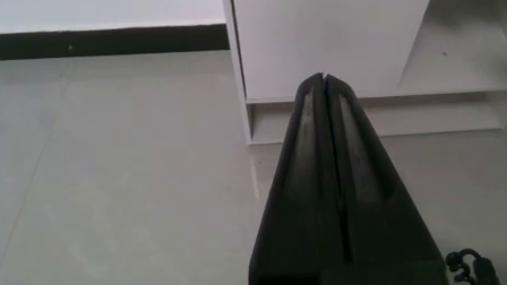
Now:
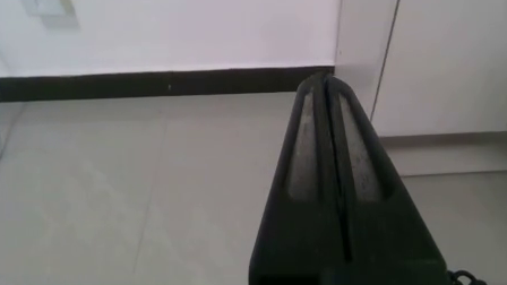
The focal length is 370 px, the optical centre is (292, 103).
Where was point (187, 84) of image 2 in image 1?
[86, 44]
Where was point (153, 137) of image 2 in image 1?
[49, 100]
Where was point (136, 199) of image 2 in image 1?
[22, 164]
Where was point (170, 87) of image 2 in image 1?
[70, 48]
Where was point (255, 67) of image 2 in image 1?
[155, 26]
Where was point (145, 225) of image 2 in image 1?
[27, 190]
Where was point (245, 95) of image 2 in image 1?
[150, 55]
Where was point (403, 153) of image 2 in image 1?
hidden
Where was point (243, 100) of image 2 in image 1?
[148, 60]
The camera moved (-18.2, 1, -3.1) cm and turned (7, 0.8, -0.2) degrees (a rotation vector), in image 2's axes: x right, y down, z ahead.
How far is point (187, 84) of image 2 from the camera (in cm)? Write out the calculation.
Match in image 1: (86, 44)
Lens distortion: small
With the camera's turn undone = (86, 44) rotated by (-7, -0.8, 0.2) degrees = (82, 89)
Parallax in x = 82 − 187 = -105 px
Pixels from centre = 82 − 292 = -210 px
Depth = (focal length × move right − pixels from centre × move ahead) ÷ parallax = (370 × (-18.2) − (-210) × (-3.1)) ÷ (-105) = (-6734 − 651) ÷ (-105) = -7385 ÷ (-105) = 70.3 cm
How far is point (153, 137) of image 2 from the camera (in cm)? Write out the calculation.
Match in image 1: (49, 100)
Lens distortion: small
With the camera's turn undone = (49, 100) rotated by (-7, -0.8, 0.2) degrees = (40, 145)
Parallax in x = 40 − 153 = -113 px
Pixels from centre = 40 − 292 = -252 px
Depth = (focal length × move right − pixels from centre × move ahead) ÷ parallax = (370 × (-18.2) − (-252) × (-3.1)) ÷ (-113) = (-6734 − 781.2) ÷ (-113) = -7515.2 ÷ (-113) = 66.5 cm
